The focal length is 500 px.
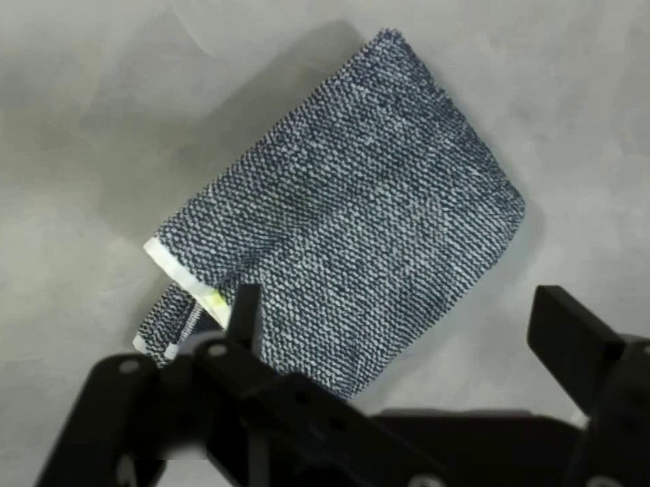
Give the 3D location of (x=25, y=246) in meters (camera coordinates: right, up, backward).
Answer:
(-0.173, -0.002, -0.281)

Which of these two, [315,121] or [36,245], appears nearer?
[315,121]

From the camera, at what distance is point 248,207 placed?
0.773ft

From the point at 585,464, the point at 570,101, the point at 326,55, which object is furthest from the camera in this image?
the point at 570,101

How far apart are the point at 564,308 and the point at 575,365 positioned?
0.02 meters

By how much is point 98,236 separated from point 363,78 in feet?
0.58

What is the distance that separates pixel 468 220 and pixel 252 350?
17.2 centimetres

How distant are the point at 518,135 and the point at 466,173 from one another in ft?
0.34

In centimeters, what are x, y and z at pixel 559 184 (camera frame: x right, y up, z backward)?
(16.7, 4.2, -36.0)

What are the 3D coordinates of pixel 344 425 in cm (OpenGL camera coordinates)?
(0.3, -3.1, -8.4)

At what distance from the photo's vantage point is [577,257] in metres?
0.38

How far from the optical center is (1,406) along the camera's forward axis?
30.0 centimetres

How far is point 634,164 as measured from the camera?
1.222 ft

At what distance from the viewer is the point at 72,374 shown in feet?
1.00

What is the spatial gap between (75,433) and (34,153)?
23.4 centimetres

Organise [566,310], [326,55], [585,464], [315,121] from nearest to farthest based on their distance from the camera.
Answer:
[585,464]
[566,310]
[315,121]
[326,55]

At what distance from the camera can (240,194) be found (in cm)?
23.5

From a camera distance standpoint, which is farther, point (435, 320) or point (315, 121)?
point (435, 320)

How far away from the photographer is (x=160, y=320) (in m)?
0.29

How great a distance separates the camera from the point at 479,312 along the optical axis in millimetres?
370

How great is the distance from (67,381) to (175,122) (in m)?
0.17

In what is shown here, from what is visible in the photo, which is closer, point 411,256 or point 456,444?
point 456,444

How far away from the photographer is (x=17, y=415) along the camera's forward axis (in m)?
0.30
